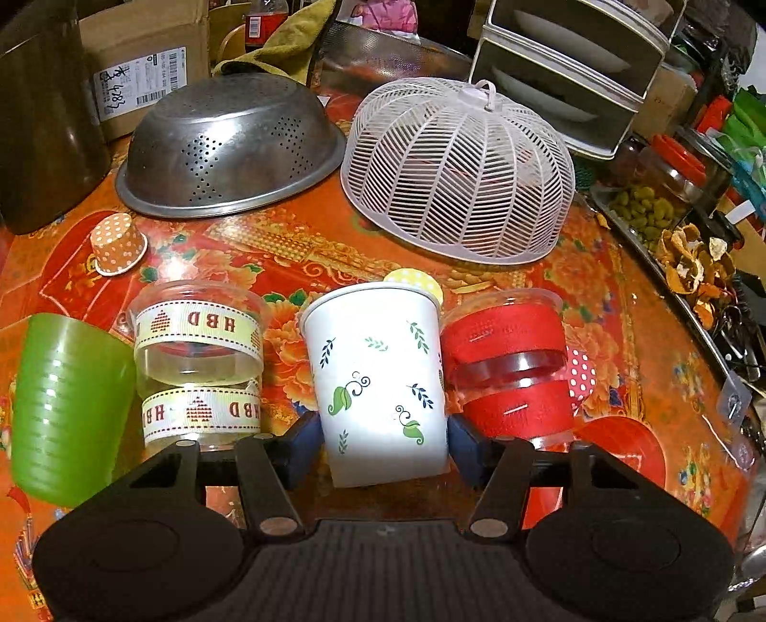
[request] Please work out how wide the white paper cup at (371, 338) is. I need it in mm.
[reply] Roughly 49 mm
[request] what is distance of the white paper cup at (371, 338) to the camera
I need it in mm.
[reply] Roughly 130 mm
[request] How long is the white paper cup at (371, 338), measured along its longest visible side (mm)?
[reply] Roughly 74 mm
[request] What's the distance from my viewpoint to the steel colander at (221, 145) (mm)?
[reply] Roughly 230 mm
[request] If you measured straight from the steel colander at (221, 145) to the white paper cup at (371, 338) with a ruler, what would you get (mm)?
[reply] Roughly 219 mm
